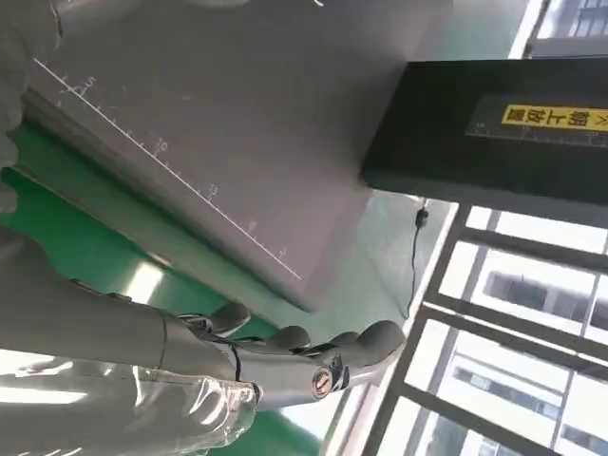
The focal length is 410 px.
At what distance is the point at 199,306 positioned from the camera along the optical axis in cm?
29.8

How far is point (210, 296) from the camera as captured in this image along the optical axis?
30.6 cm

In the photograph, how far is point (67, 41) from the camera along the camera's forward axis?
173 millimetres

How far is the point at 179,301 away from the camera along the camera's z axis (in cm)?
28.1

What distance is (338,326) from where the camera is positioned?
521 mm
